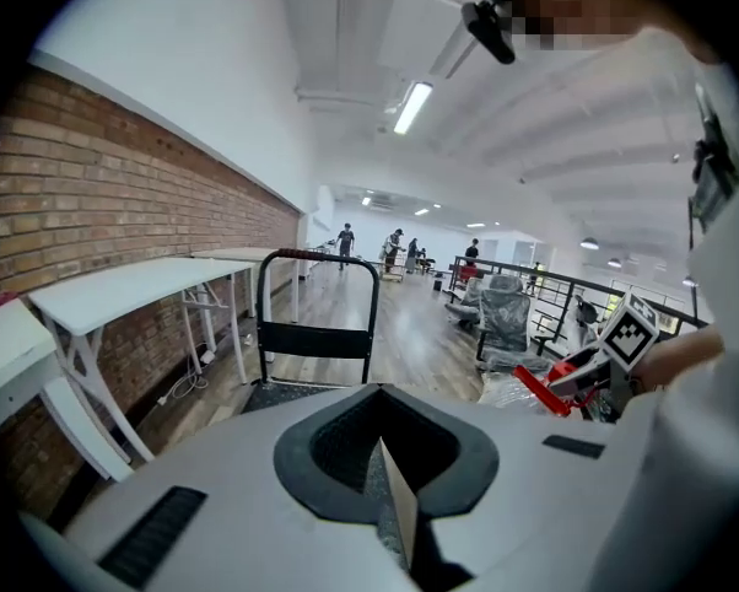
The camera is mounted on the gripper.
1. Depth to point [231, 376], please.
3.3 feet
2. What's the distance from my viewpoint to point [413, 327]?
7.2 feet
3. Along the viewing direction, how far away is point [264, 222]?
6.6 feet
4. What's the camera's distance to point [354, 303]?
9.1 feet
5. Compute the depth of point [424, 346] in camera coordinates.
5.8 feet
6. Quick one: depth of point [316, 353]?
2.5 feet
